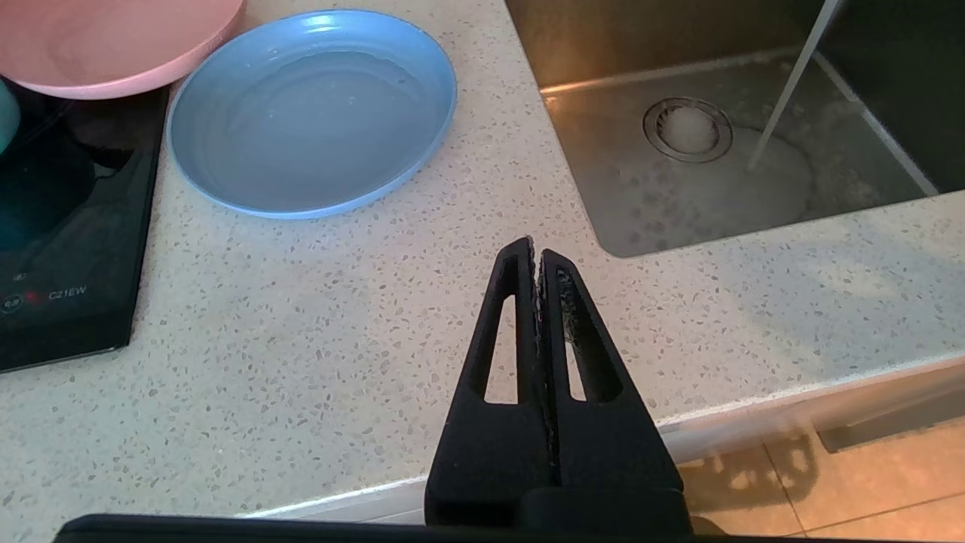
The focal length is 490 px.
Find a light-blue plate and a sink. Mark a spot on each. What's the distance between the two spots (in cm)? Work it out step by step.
Light-blue plate: at (312, 112), depth: about 37.7 cm
Sink: at (794, 179), depth: about 56.7 cm
Difference across the image: about 49.6 cm
Depth difference = 56.7 - 37.7 = 19.0 cm
Straight-line distance = sqrt(difference across the image^2 + depth difference^2) = sqrt(49.6^2 + 19.0^2) = 53.1 cm
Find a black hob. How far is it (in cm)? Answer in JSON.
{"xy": [60, 249], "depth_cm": 32.1}
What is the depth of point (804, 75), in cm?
64.2
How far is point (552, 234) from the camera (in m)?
0.320
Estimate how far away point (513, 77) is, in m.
0.389
